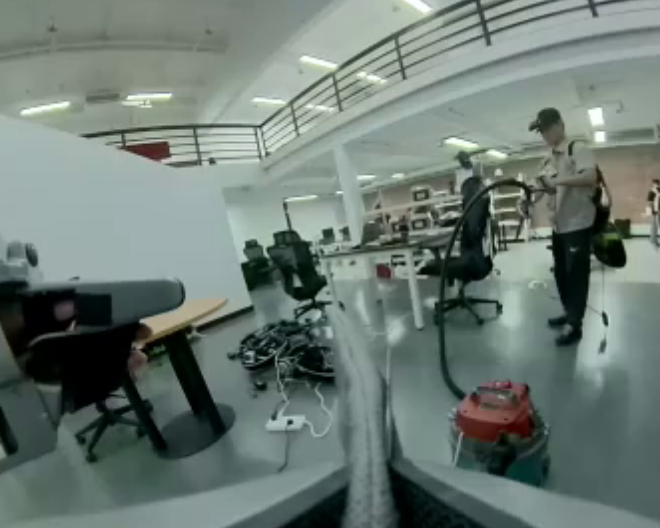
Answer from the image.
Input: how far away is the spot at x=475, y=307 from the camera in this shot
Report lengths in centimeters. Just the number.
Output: 274.7
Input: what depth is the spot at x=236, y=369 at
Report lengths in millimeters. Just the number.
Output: 2625
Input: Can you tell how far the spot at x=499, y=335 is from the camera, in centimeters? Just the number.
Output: 202.7
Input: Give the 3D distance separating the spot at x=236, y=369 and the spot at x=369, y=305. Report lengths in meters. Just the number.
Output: 1.808
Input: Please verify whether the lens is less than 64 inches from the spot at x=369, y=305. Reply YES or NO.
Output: NO
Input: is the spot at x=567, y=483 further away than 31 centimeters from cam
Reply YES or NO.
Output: YES
